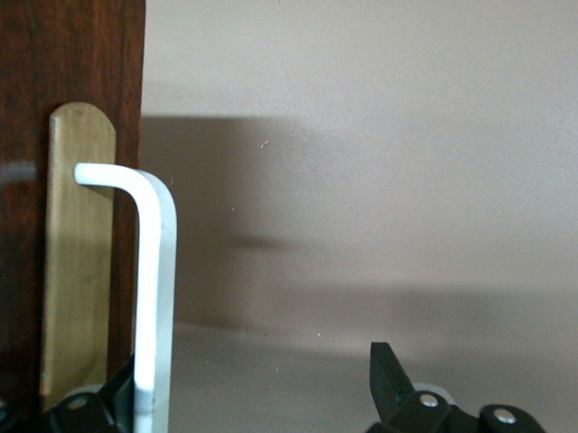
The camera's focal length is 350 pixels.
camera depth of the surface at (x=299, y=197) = 266 mm.
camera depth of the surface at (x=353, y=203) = 260 mm.
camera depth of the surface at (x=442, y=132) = 249 mm.
